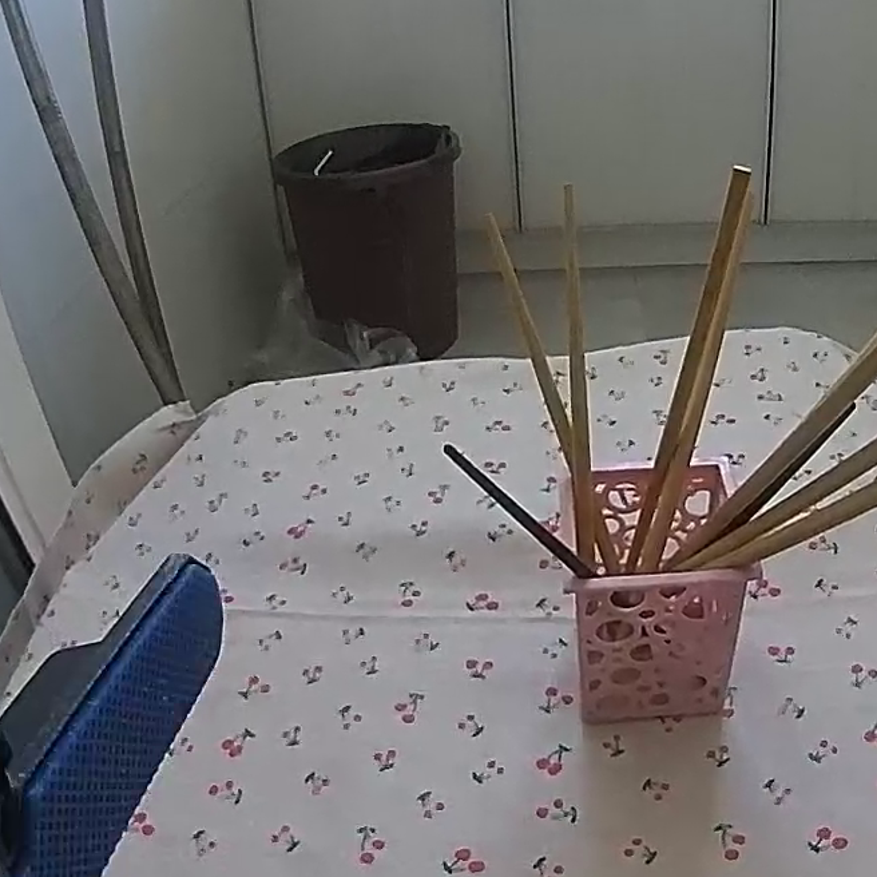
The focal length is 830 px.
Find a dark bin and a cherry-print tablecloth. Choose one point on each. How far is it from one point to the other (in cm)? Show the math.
Dark bin: at (373, 233), depth ≈ 102.8 cm
Cherry-print tablecloth: at (427, 868), depth ≈ 28.8 cm
Offset in the image plane ≈ 39.5 cm
Depth offset = 102.8 − 28.8 = 74.0 cm
Total distance = √(offset in the image plane² + depth offset²) = √(39.5² + 74.0²) = 83.9 cm
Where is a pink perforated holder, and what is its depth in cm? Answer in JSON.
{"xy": [661, 647], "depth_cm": 32.6}
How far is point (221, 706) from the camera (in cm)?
36.0
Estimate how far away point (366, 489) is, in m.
0.504
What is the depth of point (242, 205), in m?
1.144
